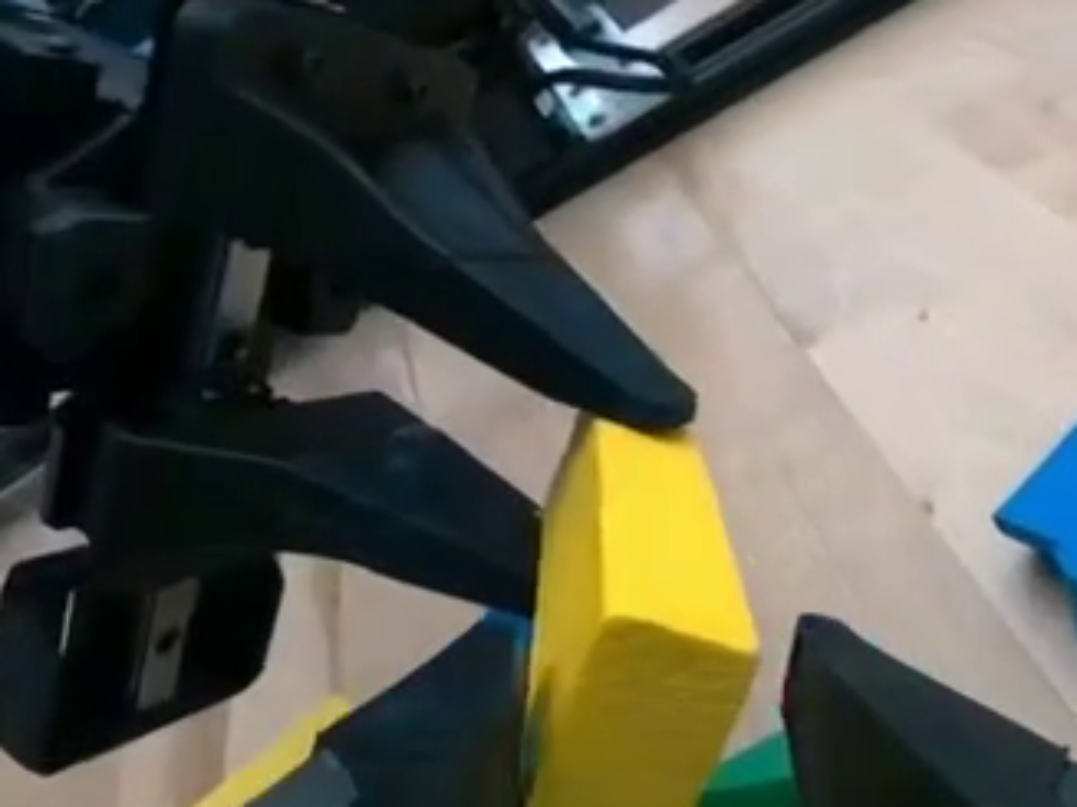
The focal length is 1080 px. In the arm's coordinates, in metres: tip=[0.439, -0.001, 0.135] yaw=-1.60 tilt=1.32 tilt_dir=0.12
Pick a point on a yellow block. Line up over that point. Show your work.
Yellow block: pixel (643, 634)
Spot straight below the gripper: (674, 654)
Error right in the image ≈ 0.003 m
Error up in the image ≈ -0.010 m
Image right, in the arm's axes = (cos(yaw), sin(yaw)) = (cos(-1.60), sin(-1.60)) = (-0.029, -1.000)
Image up, in the arm's axes = (-sin(yaw), cos(yaw)) = (1.000, -0.029)
Move = error right * image right + error up * image up = 0.003 * (-0.029, -1.000) + (-0.010) * (1.000, -0.029) = (-0.010, -0.003) m
Target = tip + move = (0.439, -0.001) + (-0.010, -0.003) = (0.429, -0.004) m
Length of the move = sqrt((-0.010)^2 + (-0.003)^2) = 0.010 m
Lined up already (within 0.02 m)? 0.010 < 0.02, so yes
